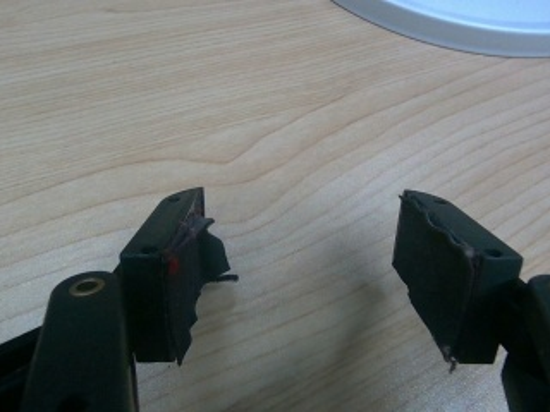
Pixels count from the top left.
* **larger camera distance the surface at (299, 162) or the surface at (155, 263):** The surface at (299, 162)
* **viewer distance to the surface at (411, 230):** 89 mm
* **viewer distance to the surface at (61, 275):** 110 mm
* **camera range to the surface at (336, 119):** 149 mm
